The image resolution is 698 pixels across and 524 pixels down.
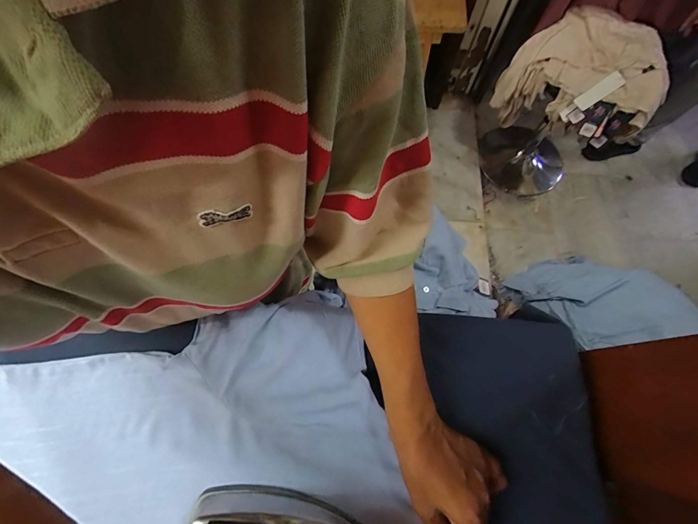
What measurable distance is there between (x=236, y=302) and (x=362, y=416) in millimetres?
176

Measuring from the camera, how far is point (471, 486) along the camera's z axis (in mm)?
286

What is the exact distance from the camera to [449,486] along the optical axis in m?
0.285

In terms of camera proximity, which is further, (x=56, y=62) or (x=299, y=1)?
(x=299, y=1)

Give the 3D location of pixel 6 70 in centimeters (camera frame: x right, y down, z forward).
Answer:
(-11.5, -6.4, 10.7)

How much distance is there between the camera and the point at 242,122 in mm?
156

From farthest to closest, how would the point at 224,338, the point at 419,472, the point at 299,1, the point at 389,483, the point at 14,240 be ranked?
the point at 224,338 → the point at 389,483 → the point at 419,472 → the point at 14,240 → the point at 299,1

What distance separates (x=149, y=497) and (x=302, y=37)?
407 mm

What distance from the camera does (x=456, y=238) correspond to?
2.346 ft

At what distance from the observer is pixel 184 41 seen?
120mm

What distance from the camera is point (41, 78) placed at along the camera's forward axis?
9.8 centimetres

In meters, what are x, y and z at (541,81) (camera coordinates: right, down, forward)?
(0.662, -0.624, 1.149)

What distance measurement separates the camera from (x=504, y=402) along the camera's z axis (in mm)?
354

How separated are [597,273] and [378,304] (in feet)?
3.149

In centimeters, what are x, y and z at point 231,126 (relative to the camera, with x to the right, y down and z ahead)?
(-5.7, -6.5, 15.5)

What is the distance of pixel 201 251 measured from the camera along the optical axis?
0.216 meters

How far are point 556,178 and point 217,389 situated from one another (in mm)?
1871

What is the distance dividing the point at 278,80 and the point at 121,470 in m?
0.394

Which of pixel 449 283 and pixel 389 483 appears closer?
pixel 389 483

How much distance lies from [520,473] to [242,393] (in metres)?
0.294

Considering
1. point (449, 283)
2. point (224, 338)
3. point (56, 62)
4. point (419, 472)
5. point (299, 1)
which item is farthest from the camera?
point (449, 283)

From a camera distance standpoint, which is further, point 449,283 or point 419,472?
point 449,283

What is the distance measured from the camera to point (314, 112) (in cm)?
15.8
